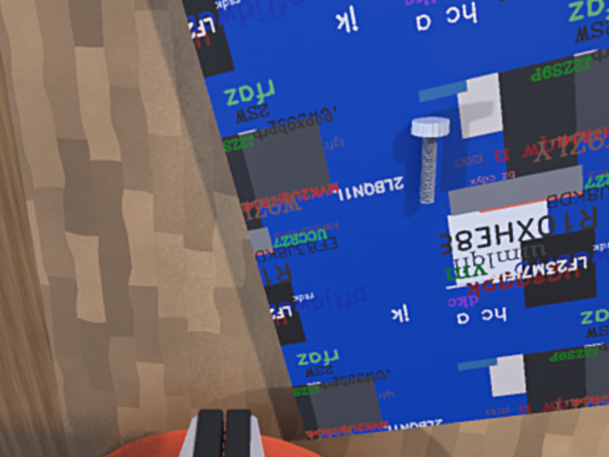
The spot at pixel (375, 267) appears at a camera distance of 204 mm.
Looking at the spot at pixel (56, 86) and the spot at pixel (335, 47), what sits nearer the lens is the spot at pixel (335, 47).
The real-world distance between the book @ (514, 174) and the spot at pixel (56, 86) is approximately 178 mm.
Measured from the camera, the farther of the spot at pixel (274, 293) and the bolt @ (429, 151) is the spot at pixel (274, 293).
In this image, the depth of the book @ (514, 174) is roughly 188 mm.
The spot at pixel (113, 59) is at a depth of 195 mm.
